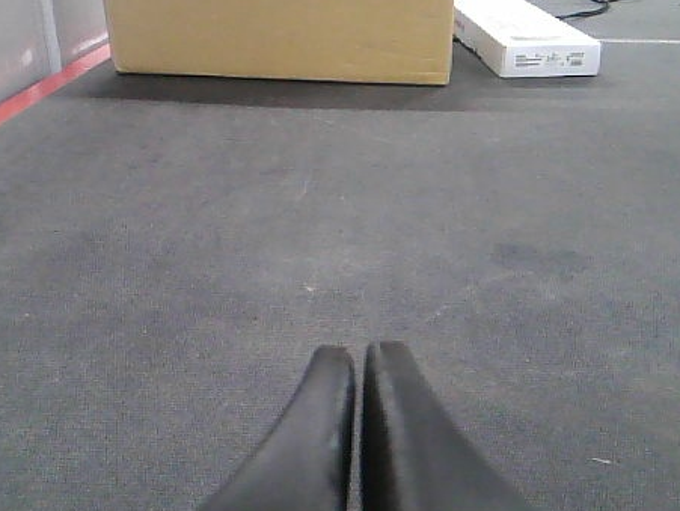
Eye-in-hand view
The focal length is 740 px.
- the surface at (36,223) camera distance: 595mm
- farther from viewpoint the surface at (264,320) vs the surface at (329,36): the surface at (329,36)
- the surface at (290,483) depth estimate: 79mm
- the surface at (668,314) depth (from camera): 471mm
- measured depth of the surface at (12,445): 369mm
- the surface at (228,347) depth: 441mm
- point-to-point distance the surface at (36,223)–the surface at (12,445): 267mm
- d(the surface at (290,483), the surface at (264,320)): 390mm
